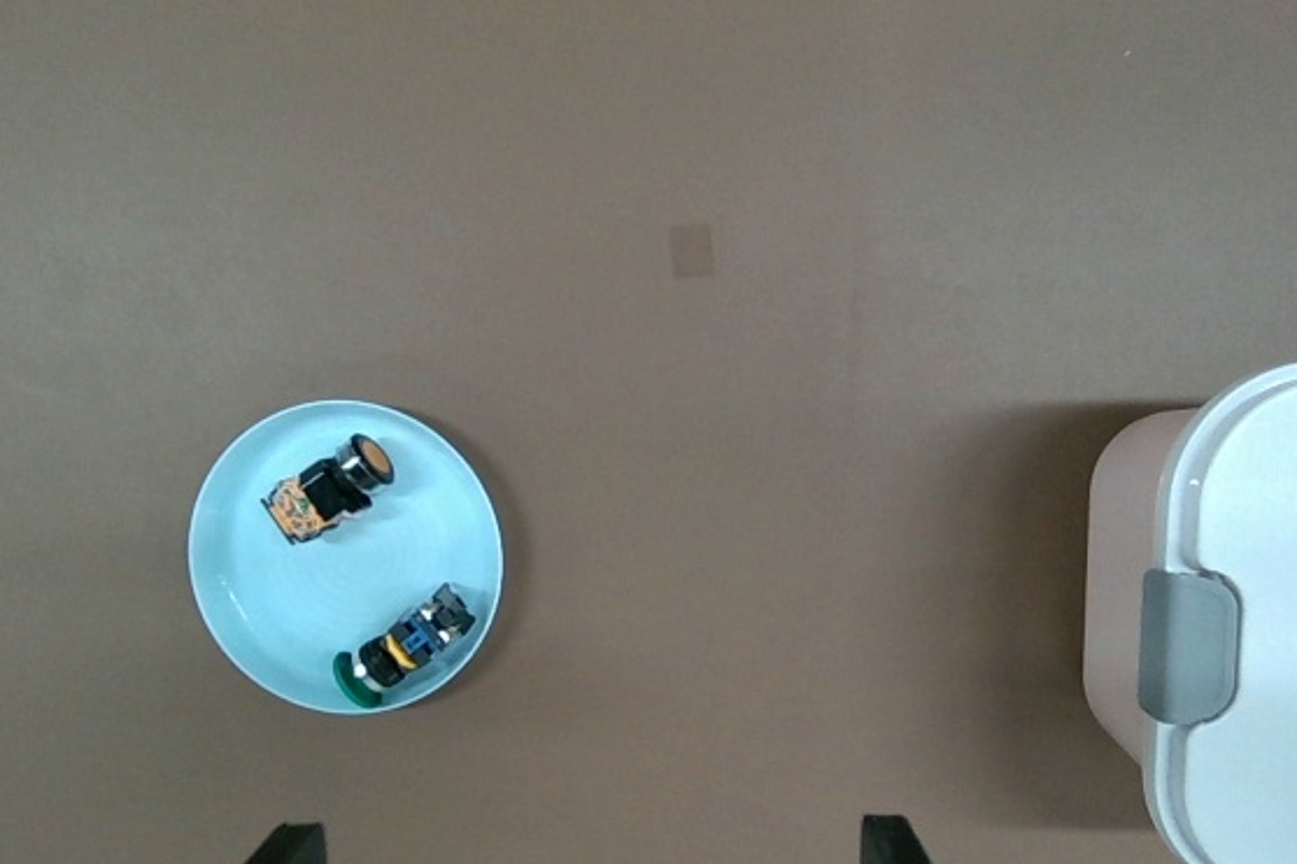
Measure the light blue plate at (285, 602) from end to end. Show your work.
Physical size ≈ 18.3 cm
Edges: (345, 401), (345, 713)
Size in pixels = 713 − 401 = 312 px
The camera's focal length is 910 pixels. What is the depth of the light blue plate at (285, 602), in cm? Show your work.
Depth = focal length × physical size ÷ size in pixels = 910 × 18.3 ÷ 312 = 53.4 cm
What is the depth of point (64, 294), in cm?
53.0
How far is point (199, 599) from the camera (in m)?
0.53
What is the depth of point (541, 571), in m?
0.54
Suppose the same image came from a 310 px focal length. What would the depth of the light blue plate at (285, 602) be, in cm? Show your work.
Depth = focal length × physical size ÷ size in pixels = 310 × 18.3 ÷ 312 = 18.2 cm
